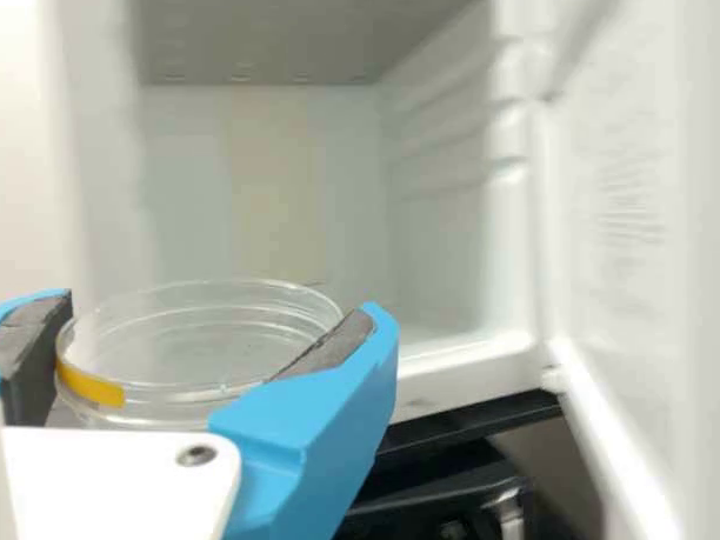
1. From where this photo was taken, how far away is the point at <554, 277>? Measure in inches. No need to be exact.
Roughly 14 in.
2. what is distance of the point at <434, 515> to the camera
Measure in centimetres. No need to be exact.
Roughly 33 cm.
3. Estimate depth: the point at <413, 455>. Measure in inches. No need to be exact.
Roughly 14 in.
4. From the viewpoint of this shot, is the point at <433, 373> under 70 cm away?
Yes.
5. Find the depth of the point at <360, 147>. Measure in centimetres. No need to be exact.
Roughly 58 cm.
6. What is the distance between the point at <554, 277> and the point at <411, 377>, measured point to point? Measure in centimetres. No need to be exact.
Roughly 12 cm.
